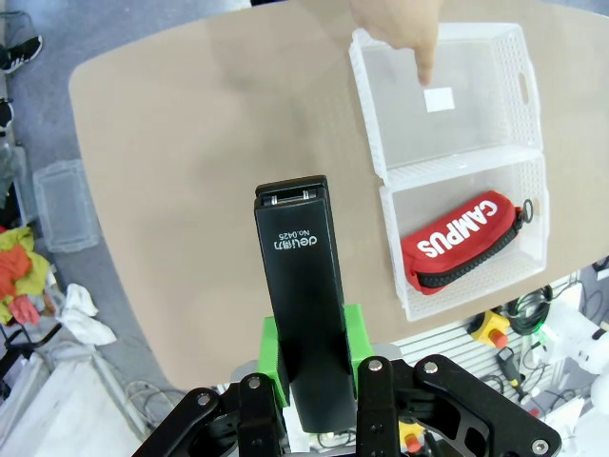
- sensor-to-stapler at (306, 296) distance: 126 millimeters
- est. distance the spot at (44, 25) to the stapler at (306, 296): 1767 millimeters
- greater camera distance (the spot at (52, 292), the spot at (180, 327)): the spot at (52, 292)
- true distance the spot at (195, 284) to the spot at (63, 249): 1234 millimeters
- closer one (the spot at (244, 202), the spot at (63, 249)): the spot at (244, 202)
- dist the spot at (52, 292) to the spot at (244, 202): 1377 millimeters
